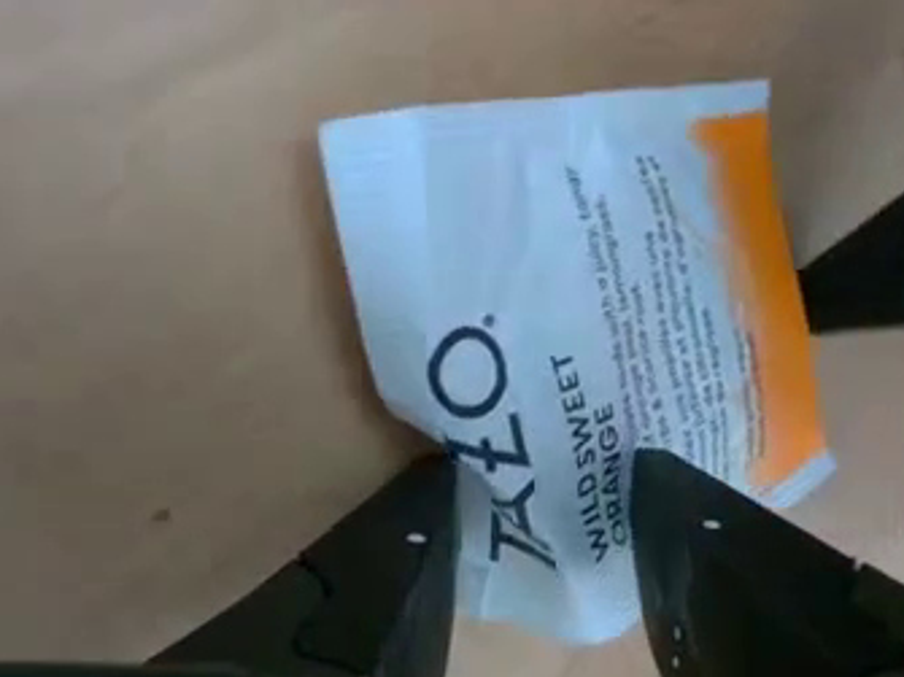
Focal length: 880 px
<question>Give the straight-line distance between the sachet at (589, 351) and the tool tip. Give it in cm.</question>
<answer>It's 2.2 centimetres.</answer>
